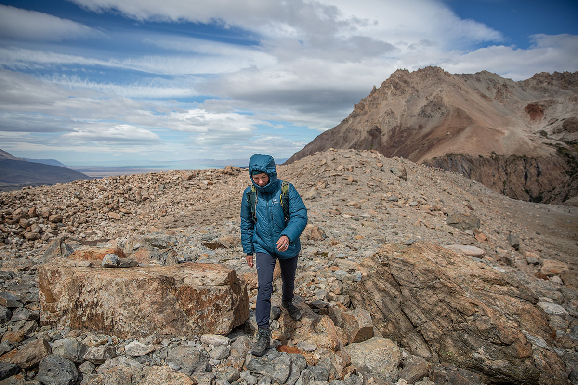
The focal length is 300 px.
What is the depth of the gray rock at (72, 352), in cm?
317.0
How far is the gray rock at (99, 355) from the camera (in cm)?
318.6
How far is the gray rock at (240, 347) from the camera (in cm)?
380.1
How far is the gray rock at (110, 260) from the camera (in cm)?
420.7
